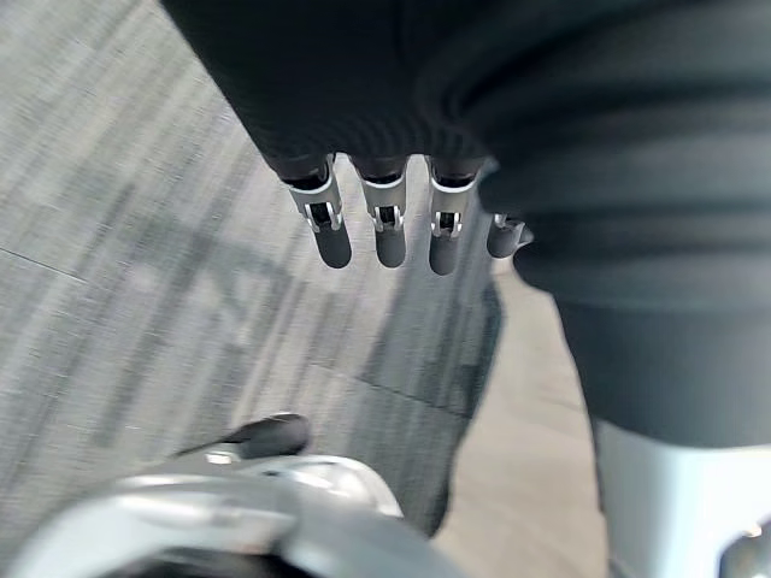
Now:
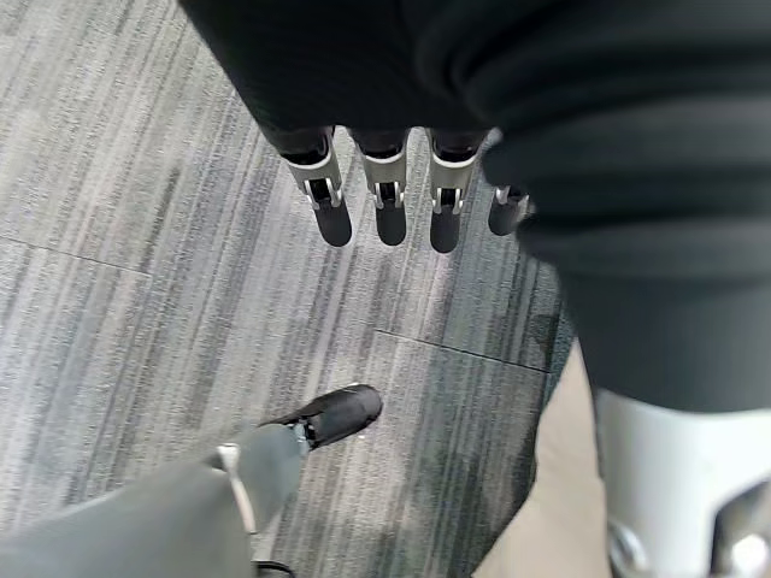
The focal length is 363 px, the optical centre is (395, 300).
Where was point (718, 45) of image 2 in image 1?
on the gripper
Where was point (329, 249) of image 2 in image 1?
[277, 281]
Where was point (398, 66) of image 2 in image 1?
on the gripper
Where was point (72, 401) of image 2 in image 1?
out of view
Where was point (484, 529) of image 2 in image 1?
hidden
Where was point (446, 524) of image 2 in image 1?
hidden
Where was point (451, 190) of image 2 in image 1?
moved
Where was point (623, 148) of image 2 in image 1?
on the gripper
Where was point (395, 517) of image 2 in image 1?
hidden
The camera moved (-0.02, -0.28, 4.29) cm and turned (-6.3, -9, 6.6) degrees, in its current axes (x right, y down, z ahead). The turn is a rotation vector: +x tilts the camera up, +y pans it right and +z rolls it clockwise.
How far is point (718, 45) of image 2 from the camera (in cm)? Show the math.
In image 1: it moves with the camera, so can't triangulate
Estimated depth ≈ 3.7 cm
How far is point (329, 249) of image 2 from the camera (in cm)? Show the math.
In image 1: (277, 281)
Lens distortion: small
With the camera's turn undone = (277, 281) rotated by (6.3, 9, -6.6) degrees = (333, 252)
Disparity in x = 333 − 329 = 4 px, too small to triangulate
Estimated depth ≈ 55.1 cm
